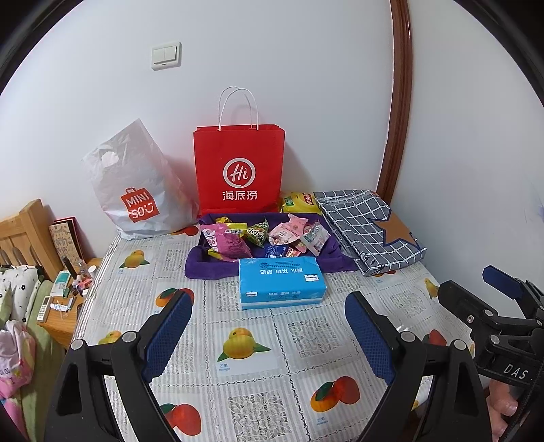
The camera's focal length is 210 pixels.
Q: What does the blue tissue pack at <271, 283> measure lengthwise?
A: around 15.2 cm
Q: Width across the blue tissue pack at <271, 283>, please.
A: around 9.3 cm
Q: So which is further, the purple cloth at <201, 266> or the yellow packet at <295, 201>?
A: the yellow packet
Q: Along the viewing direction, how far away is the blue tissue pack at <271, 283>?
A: around 35.9 cm
